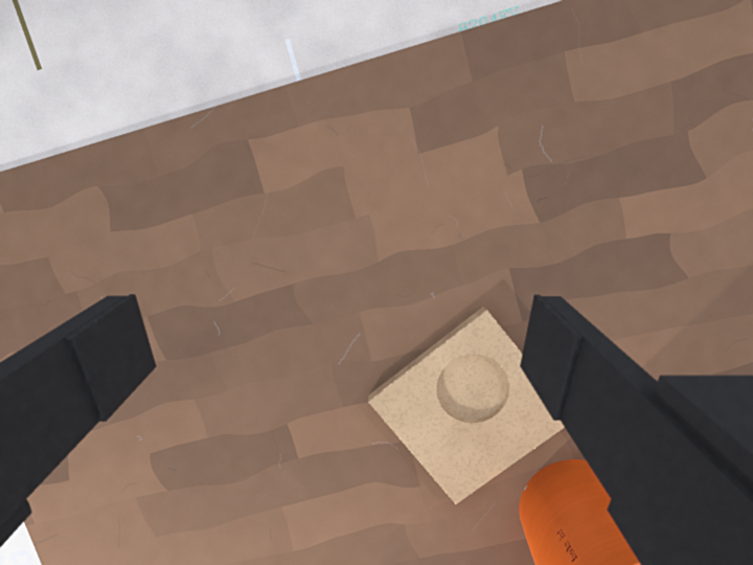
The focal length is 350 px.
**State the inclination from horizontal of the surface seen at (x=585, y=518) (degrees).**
88°.

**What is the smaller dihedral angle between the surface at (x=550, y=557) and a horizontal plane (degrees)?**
88°.

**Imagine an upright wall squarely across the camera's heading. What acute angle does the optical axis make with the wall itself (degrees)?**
7°.

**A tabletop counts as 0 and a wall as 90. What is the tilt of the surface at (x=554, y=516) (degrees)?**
87°.

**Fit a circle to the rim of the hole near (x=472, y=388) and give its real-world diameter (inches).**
1.7 inches.

